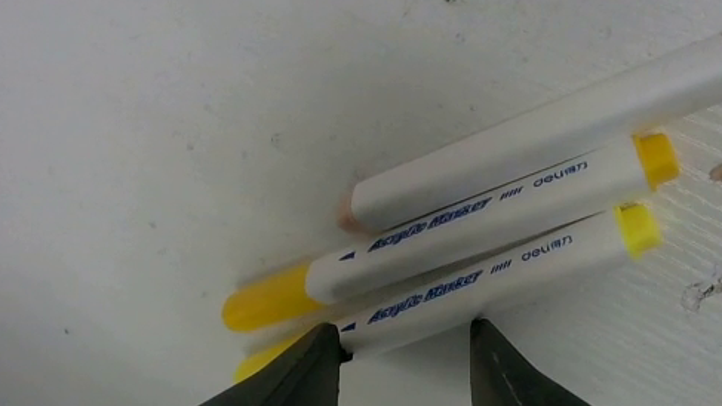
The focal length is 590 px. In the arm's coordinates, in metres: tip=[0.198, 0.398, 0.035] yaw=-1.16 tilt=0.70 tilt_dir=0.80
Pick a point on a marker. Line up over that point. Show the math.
Marker: at (618, 172)
Going straight down, the gripper lands at: (404, 333)
Gap right in the image ≈ 0.049 m
Gap up in the image ≈ 0.042 m
Image right, in the arm's axes = (cos(yaw), sin(yaw)) = (cos(-1.16), sin(-1.16)) = (0.399, -0.917)
Image up, in the arm's axes = (-sin(yaw), cos(yaw)) = (0.917, 0.399)
Move = gap right × image right + gap up × image up = 0.049 × (0.399, -0.917) + 0.042 × (0.917, 0.399) = (0.058, -0.028) m
New position = tip + move = (0.198, 0.398) + (0.058, -0.028) = (0.256, 0.370) m
Length of the move = √(0.058² + (-0.028)²) = 0.064 m
Already lined up (within 0.02 m)? 0.064 ≥ 0.02, so no
